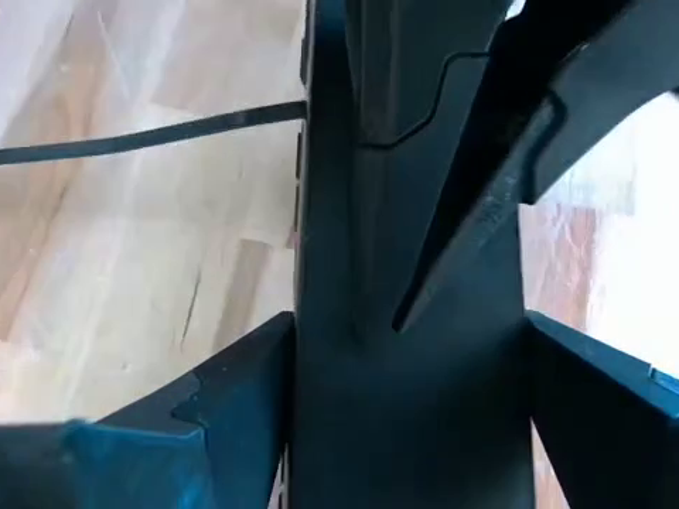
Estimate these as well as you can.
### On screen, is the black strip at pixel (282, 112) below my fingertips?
No.

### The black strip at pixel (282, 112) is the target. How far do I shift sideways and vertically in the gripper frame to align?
Left: 4.3 centimetres and up: 4.5 centimetres.

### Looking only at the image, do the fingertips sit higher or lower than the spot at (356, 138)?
Lower.

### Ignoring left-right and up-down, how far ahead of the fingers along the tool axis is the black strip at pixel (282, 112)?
8.2 centimetres.

